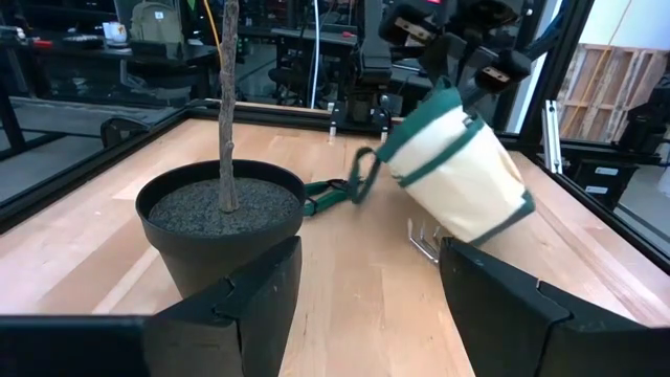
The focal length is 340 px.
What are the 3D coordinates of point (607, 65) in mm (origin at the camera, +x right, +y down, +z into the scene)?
(2449, -1147, 3043)

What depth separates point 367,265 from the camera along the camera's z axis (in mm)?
356

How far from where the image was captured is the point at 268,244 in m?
0.230

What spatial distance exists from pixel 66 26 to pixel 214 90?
52.31 inches

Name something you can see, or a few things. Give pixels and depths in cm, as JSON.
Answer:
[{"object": "bag", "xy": [459, 171], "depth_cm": 31.2}, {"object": "black pot", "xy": [219, 226], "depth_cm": 24.6}]

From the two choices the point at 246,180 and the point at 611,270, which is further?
the point at 611,270

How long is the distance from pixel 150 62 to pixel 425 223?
6.779ft

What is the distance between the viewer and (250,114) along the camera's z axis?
2.445 ft

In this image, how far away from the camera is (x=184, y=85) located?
92.92 inches

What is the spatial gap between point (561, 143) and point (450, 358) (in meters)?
0.686

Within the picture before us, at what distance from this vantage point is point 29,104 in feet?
10.789

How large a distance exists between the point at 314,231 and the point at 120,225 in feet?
0.709

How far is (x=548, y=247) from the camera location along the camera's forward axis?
16.40 inches

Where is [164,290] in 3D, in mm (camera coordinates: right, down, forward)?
(-153, 87, 298)

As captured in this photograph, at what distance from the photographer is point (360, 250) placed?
0.377 metres

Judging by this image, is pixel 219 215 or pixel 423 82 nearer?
pixel 219 215

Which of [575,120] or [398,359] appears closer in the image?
[398,359]

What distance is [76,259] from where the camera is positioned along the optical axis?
32.0 cm
